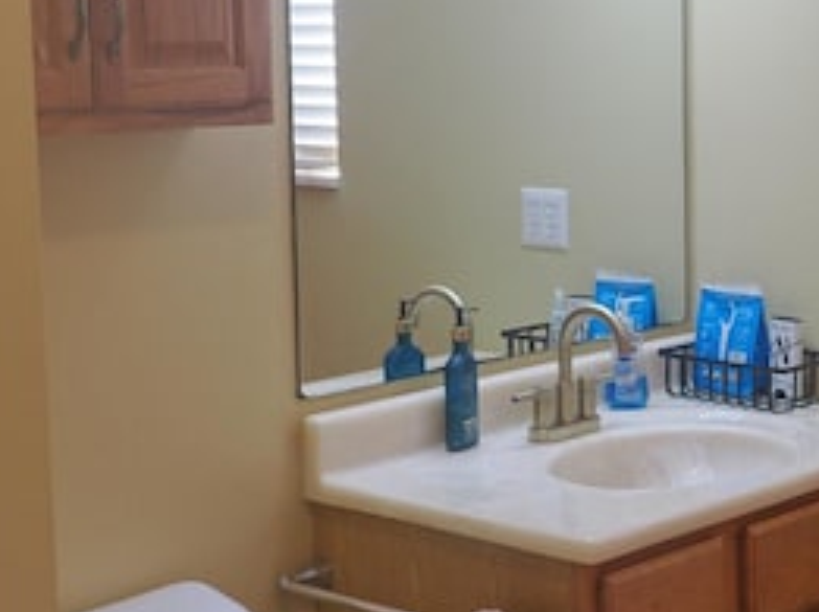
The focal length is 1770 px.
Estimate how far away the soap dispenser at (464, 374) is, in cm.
284.8
